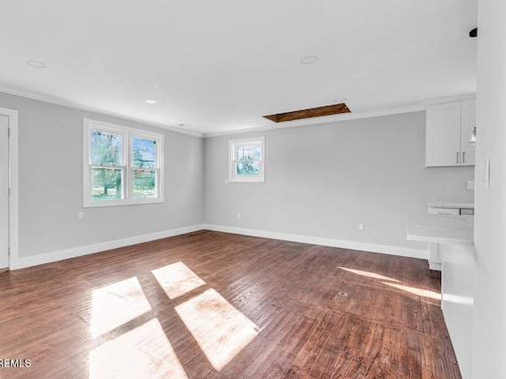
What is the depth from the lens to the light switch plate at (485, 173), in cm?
112.1
